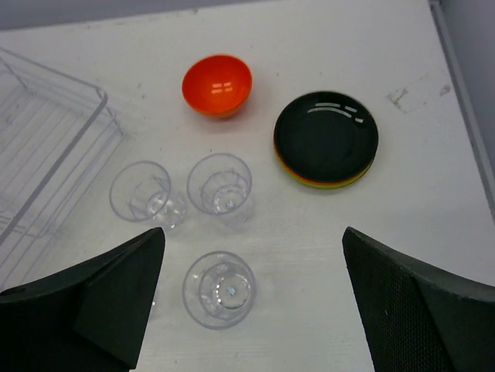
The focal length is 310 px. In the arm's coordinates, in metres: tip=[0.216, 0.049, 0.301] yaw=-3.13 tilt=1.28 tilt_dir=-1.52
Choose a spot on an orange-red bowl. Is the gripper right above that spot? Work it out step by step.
Orange-red bowl: at (217, 84)
Spot straight below the gripper: (281, 286)
Offset right in the image ≈ -0.091 m
Offset up in the image ≈ 0.315 m
Image right, in the arm's axes = (cos(yaw), sin(yaw)) = (cos(-3.13), sin(-3.13)) = (-1.000, -0.012)
Image up, in the arm's axes = (-sin(yaw), cos(yaw)) = (0.012, -1.000)
Move = offset right * image right + offset up * image up = -0.091 * (-1.000, -0.012) + 0.315 * (0.012, -1.000) = (0.095, -0.314) m
Target = tip + move = (0.216, 0.049) + (0.095, -0.314) = (0.311, -0.265) m
Length of the move = sqrt(0.095^2 + (-0.314)^2) = 0.328 m
Lined up (within 0.02 m)? 0.328 >= 0.02, so no
